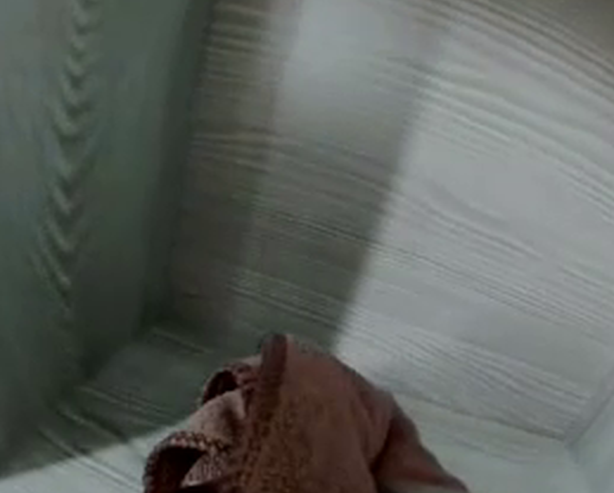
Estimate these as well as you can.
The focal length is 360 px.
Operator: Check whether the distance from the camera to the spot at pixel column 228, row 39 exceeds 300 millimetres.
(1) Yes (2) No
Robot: 2
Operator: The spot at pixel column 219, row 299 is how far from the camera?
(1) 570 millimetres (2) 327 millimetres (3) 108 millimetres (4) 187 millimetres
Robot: 4
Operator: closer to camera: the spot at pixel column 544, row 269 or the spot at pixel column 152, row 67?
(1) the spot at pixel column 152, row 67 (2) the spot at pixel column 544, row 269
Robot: 1
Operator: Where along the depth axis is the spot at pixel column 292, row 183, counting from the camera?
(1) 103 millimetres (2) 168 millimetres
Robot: 2
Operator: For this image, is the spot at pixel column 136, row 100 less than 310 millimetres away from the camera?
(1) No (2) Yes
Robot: 2
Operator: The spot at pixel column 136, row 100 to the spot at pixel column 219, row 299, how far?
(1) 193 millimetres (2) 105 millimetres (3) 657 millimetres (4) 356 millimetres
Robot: 2
